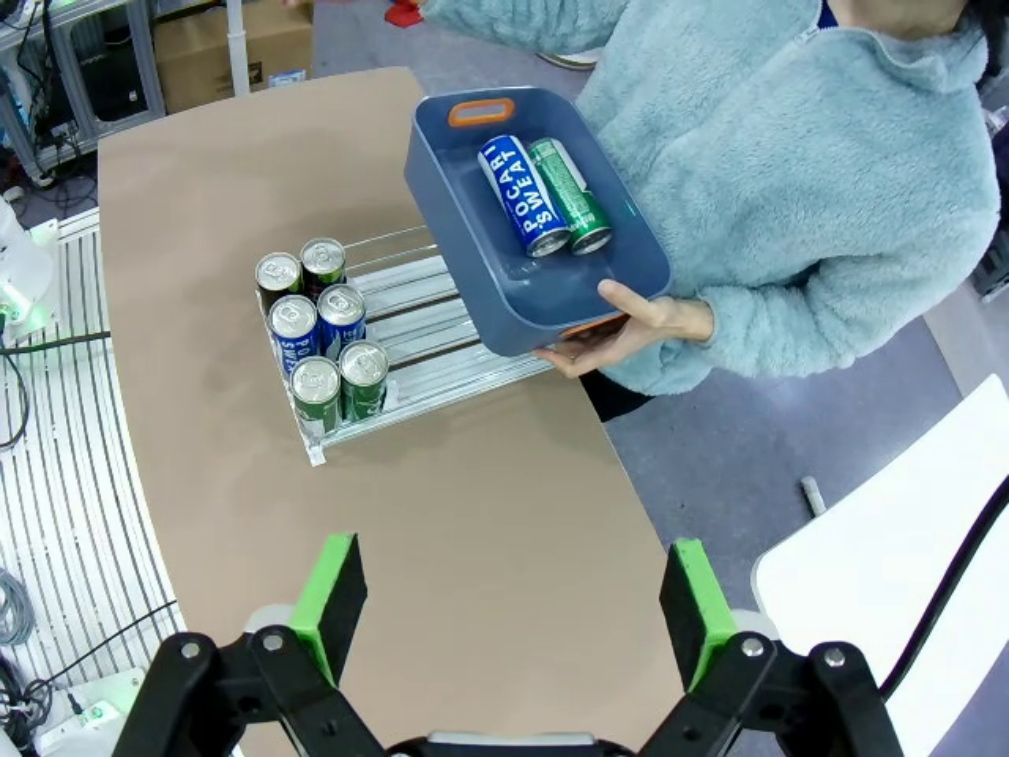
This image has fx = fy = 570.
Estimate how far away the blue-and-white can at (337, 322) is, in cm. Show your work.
Physical size ≈ 4.8 cm
Edge pixels: (320, 322), (364, 322)
Size in pixels = 364 − 320 = 44 px
Distance = focal length × physical size / size in pixels = 570 × 4.8 / 44 = 62.2 cm
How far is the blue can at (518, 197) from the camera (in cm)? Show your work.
Physical size ≈ 4.8 cm
Edge pixels: (503, 206), (543, 184)
Size in pixels = √((543 − 503)² + (206 − 184)²) = 46 px
Distance = focal length × physical size / size in pixels = 570 × 4.8 / 46 = 59.5 cm
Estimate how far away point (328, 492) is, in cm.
65.2
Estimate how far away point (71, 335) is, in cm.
75.2
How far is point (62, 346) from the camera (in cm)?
74.0
